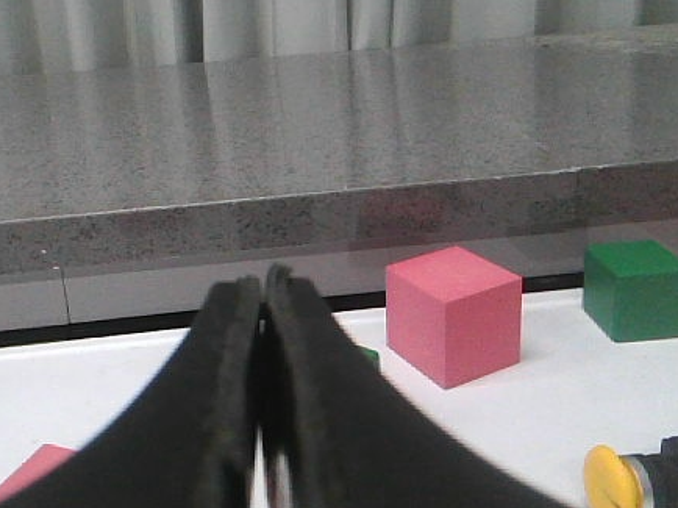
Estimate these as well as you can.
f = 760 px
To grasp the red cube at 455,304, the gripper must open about 8.4 centimetres.
